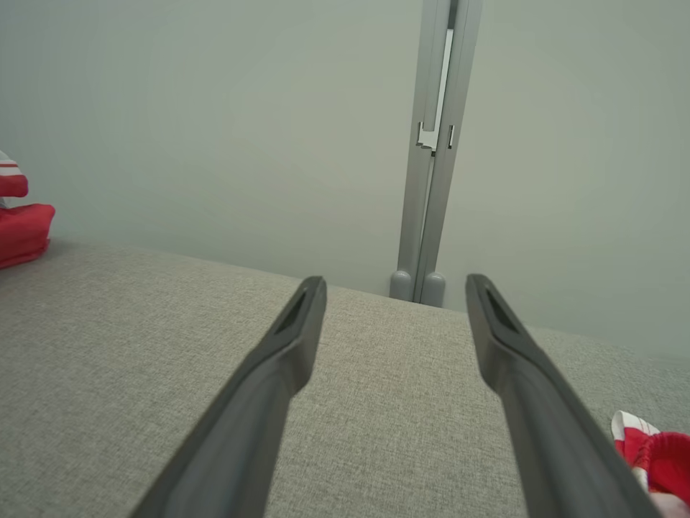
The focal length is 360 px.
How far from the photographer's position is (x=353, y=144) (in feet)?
1.71

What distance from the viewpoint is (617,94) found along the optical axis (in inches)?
15.39

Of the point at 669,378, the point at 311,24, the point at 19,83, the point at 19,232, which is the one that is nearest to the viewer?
the point at 669,378

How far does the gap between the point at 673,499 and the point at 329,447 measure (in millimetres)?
177

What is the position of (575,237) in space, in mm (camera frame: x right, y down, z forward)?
(335, -32, 479)

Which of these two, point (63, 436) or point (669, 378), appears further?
point (669, 378)

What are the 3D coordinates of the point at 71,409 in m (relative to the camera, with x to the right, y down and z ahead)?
(-0.158, 0.088, 0.218)

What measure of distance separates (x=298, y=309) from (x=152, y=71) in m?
0.61

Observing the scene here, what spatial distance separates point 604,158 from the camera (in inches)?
16.71

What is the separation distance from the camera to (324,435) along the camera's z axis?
7.99 inches

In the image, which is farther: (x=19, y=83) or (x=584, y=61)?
(x=19, y=83)

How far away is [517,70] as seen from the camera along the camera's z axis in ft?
1.38

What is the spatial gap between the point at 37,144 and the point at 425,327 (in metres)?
0.79

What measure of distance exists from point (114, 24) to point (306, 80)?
303 millimetres

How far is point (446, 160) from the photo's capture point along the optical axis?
49.5 cm

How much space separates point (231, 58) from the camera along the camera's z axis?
20.17 inches

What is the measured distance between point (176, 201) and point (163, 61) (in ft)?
0.74

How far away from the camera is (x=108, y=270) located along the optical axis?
36.9 centimetres

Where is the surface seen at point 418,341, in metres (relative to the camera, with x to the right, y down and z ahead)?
(0.060, 0.066, 0.279)

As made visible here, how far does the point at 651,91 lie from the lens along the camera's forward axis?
374mm

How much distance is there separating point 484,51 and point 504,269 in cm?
31.2

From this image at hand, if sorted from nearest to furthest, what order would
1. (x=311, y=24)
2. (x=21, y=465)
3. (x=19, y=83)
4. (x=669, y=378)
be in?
1. (x=21, y=465)
2. (x=669, y=378)
3. (x=311, y=24)
4. (x=19, y=83)
